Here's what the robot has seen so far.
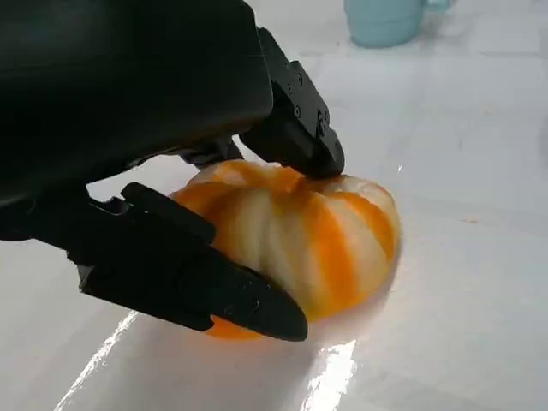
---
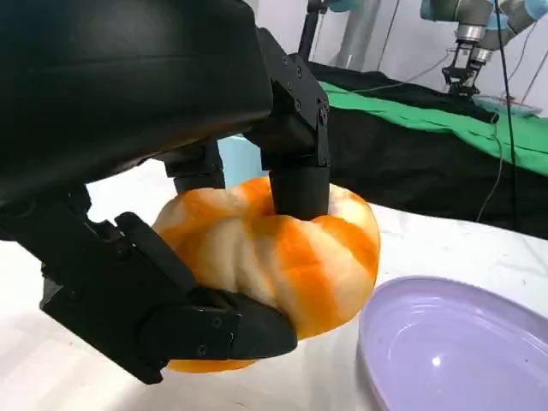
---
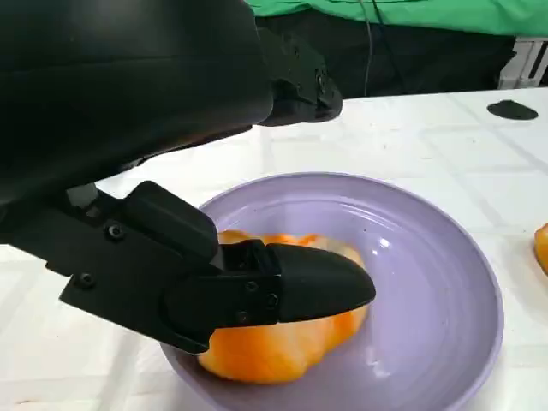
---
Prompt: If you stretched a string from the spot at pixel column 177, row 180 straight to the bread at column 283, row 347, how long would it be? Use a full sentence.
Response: The actual distance between the spot at pixel column 177, row 180 and the bread at column 283, row 347 is close to 23.3 cm.

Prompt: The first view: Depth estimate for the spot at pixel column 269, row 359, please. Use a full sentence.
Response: From the lens, the spot at pixel column 269, row 359 is about 13.1 cm away.

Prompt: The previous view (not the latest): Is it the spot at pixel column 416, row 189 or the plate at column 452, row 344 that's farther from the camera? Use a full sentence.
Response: Between the spot at pixel column 416, row 189 and the plate at column 452, row 344, the one lying at greater depth is the spot at pixel column 416, row 189.

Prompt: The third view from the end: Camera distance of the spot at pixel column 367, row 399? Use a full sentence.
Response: The depth of the spot at pixel column 367, row 399 is 11.5 cm.

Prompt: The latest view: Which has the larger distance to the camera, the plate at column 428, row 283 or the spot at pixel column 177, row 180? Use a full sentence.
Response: Checking the plate at column 428, row 283 against the spot at pixel column 177, row 180, the farther from the camera turns out to be the spot at pixel column 177, row 180.

